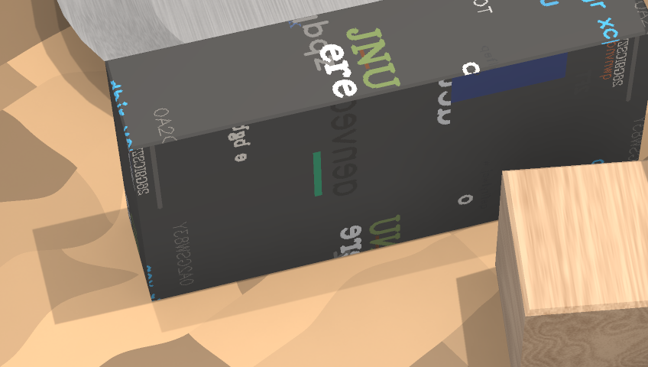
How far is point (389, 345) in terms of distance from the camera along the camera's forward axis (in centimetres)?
75.1

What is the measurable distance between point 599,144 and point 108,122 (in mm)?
180

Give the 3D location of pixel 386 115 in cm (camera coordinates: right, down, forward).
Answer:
(2.0, -2.2, 71.5)

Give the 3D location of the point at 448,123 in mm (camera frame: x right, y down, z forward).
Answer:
(41, -20, 728)

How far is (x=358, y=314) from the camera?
2.489ft

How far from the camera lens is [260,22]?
0.833m

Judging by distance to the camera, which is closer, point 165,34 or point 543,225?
point 543,225

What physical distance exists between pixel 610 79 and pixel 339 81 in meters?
0.093

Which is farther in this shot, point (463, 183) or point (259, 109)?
point (463, 183)

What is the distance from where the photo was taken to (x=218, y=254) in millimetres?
752

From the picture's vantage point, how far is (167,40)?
0.825m

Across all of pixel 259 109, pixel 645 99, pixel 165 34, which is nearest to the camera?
pixel 259 109

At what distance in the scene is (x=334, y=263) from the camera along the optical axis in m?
0.772

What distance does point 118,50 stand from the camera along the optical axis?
0.806m

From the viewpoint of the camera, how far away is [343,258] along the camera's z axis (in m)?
0.773

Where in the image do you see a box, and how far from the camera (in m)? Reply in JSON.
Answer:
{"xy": [364, 127], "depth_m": 0.717}

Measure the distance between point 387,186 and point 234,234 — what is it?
0.177 feet

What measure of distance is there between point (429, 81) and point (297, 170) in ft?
0.177
